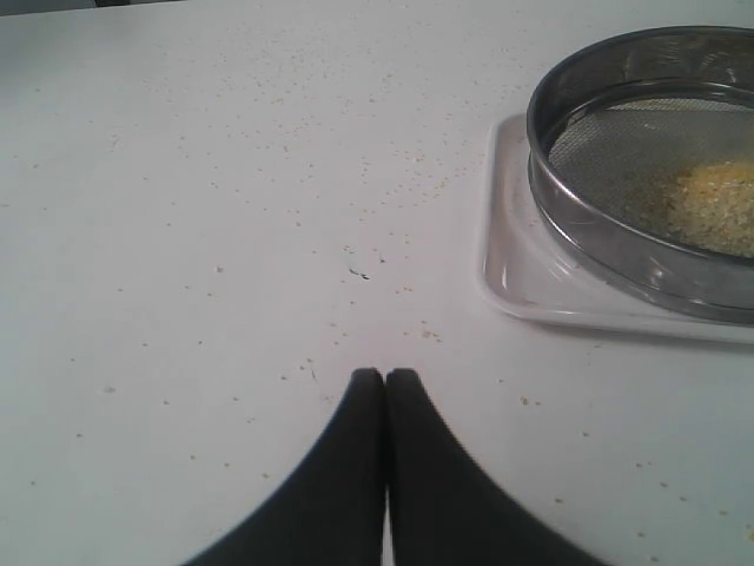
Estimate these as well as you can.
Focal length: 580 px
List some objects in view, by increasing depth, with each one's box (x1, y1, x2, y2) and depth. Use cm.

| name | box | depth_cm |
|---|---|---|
| white plastic tray | [479, 116, 754, 344] | 31.8 |
| round dark metal sieve | [527, 27, 754, 323] | 39.8 |

